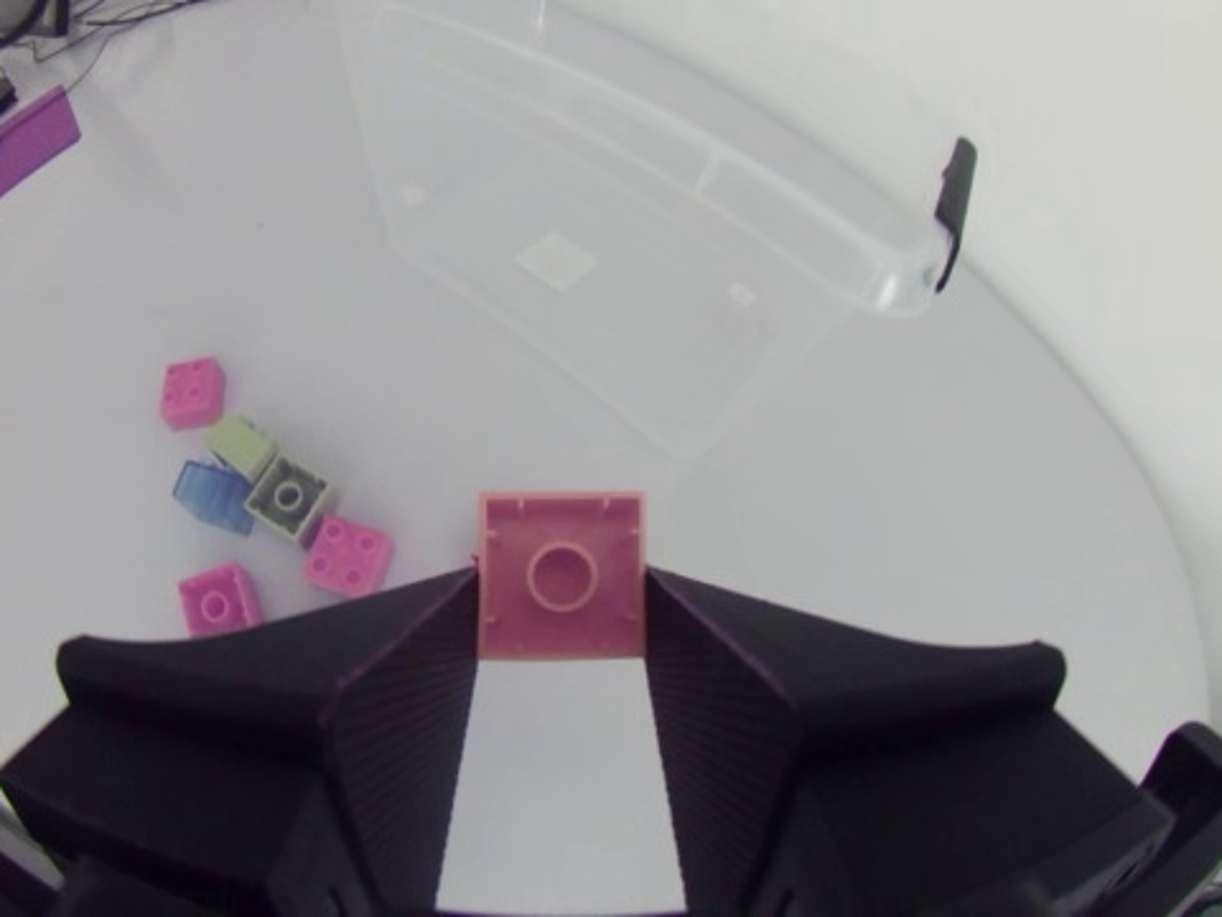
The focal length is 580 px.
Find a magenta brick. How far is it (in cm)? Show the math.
Pixel: (561, 538)
Edges: (561, 495), (561, 658)
Size in pixels = 658 - 495 = 163 px
True size ≈ 2.9 cm
Distance = focal length · true size / size in pixels = 580 · 2.9 / 163 = 10.3 cm
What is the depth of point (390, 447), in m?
0.277
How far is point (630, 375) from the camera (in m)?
0.296
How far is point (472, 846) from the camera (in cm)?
19.3
